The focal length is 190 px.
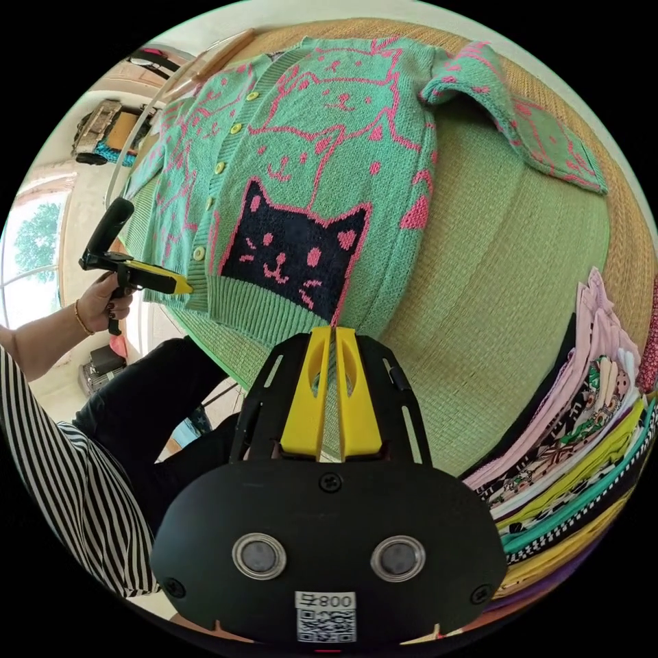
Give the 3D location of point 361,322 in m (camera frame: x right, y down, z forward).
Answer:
(0.040, -0.016, 0.258)

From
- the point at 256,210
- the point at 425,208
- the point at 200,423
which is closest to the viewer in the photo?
the point at 425,208

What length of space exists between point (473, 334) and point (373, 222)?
20.1 cm

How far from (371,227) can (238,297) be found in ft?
0.809

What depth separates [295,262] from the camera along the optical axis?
267mm

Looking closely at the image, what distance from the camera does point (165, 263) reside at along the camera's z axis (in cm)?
36.0

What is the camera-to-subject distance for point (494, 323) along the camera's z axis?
20.5 centimetres

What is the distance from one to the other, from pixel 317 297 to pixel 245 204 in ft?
0.699

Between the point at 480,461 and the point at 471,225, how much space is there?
15.87 inches

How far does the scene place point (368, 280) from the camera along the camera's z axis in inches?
9.51

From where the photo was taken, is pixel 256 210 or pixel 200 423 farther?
pixel 200 423

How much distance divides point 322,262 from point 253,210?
158 mm

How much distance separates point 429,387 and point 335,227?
0.263 meters

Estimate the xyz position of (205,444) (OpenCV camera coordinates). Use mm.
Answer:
(-310, 270, 364)

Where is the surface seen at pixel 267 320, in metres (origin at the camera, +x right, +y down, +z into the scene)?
(-0.106, -0.022, 0.306)

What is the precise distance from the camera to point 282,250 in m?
0.269

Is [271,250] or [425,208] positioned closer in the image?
[425,208]

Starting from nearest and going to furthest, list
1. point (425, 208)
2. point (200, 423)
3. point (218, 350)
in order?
point (425, 208), point (218, 350), point (200, 423)

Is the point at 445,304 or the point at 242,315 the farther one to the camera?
the point at 242,315

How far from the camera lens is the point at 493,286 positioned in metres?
0.195

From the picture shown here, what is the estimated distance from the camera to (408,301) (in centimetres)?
23.7

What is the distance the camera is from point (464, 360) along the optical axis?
23.1 centimetres

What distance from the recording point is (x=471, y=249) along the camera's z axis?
193mm
